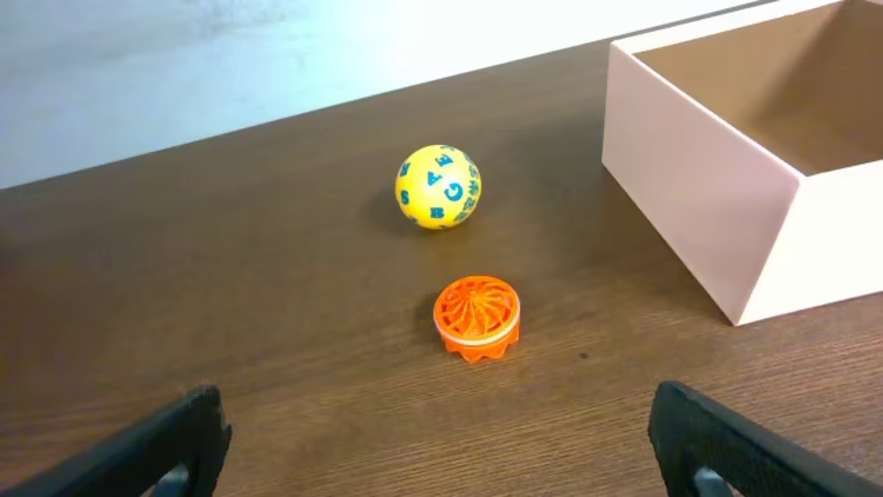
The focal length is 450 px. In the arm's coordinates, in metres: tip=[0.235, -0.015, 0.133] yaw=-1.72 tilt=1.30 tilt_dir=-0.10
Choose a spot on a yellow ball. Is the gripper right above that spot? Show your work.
Yellow ball: at (438, 187)
Going straight down, the gripper lands: below the image
Offset right in the image ≈ -0.021 m
Offset up in the image ≈ 0.218 m
Image right, in the arm's axes = (cos(yaw), sin(yaw)) = (cos(-1.72), sin(-1.72)) = (-0.149, -0.989)
Image up, in the arm's axes = (-sin(yaw), cos(yaw)) = (0.989, -0.149)
Move = offset right × image right + offset up × image up = -0.021 × (-0.149, -0.989) + 0.218 × (0.989, -0.149) = (0.219, -0.012) m
Target = tip + move = (0.235, -0.015) + (0.219, -0.012) = (0.454, -0.027) m
Length of the move = √(0.219² + (-0.012)²) = 0.219 m
Lined up (within 0.02 m)? 0.219 ≥ 0.02, so no
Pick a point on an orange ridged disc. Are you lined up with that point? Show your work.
Orange ridged disc: at (479, 316)
Going straight down, the gripper lands: below the image
Offset right in the image ≈ 0.000 m
Offset up in the image ≈ 0.120 m
Image right, in the arm's axes = (cos(yaw), sin(yaw)) = (cos(-1.72), sin(-1.72)) = (-0.149, -0.989)
Image up, in the arm's axes = (-sin(yaw), cos(yaw)) = (0.989, -0.149)
Move = offset right × image right + offset up × image up = 0.000 × (-0.149, -0.989) + 0.120 × (0.989, -0.149) = (0.119, -0.018) m
Target = tip + move = (0.235, -0.015) + (0.119, -0.018) = (0.354, -0.033) m
Length of the move = √(0.119² + (-0.018)²) = 0.120 m
Lined up (within 0.02 m)? 0.120 ≥ 0.02, so no
